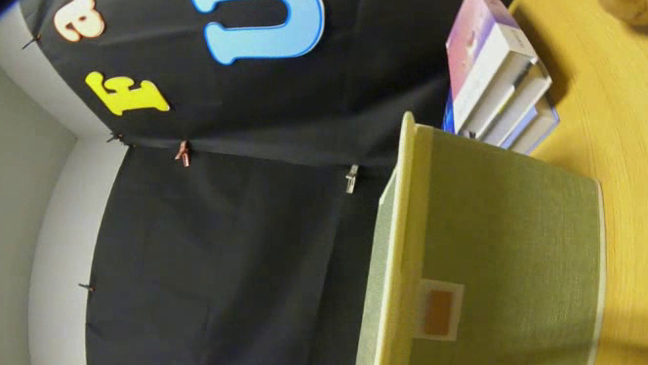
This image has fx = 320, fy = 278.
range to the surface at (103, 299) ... 116.7 cm
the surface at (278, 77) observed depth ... 87.6 cm
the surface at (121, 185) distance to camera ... 140.7 cm
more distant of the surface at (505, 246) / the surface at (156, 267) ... the surface at (156, 267)
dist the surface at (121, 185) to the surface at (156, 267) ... 56.1 cm
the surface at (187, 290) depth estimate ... 111.4 cm
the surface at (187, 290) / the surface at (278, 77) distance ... 93.1 cm
